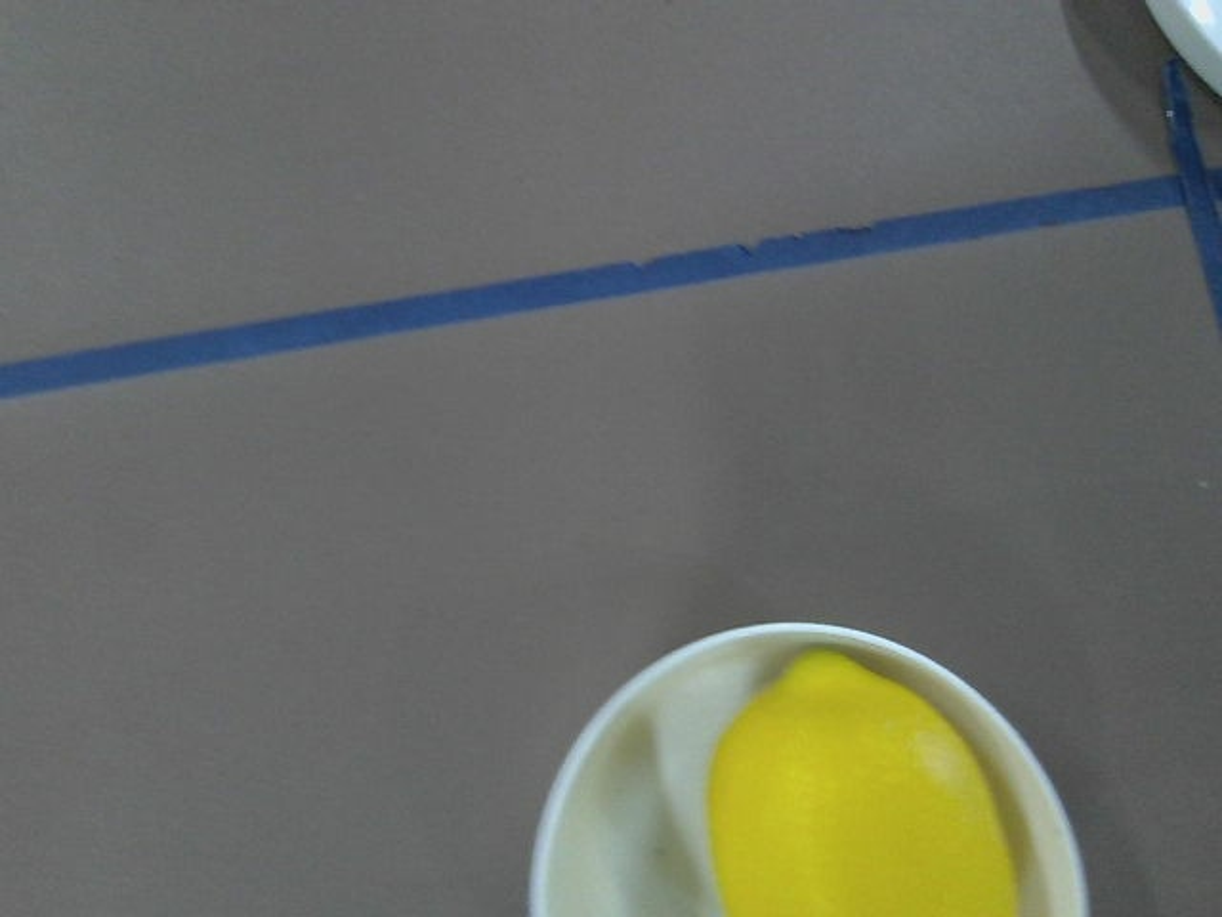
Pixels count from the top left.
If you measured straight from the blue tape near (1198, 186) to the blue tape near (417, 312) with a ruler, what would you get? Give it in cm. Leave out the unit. 23.0
